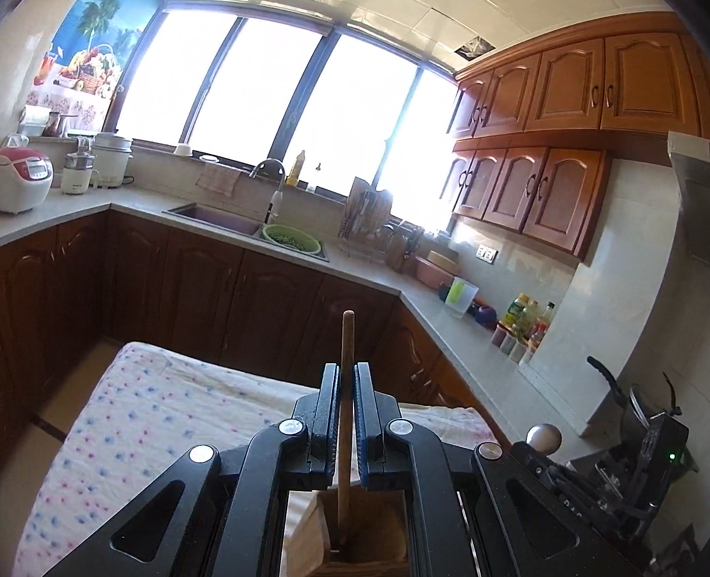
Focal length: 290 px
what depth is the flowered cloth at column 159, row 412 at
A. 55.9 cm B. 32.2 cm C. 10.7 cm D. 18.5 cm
B.

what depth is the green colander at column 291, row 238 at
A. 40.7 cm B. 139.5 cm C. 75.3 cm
B.

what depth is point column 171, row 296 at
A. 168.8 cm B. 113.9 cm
B.

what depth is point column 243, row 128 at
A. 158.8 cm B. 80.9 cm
A.

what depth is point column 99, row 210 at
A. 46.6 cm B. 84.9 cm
B.

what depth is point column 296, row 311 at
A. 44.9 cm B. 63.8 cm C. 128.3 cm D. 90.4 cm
C.

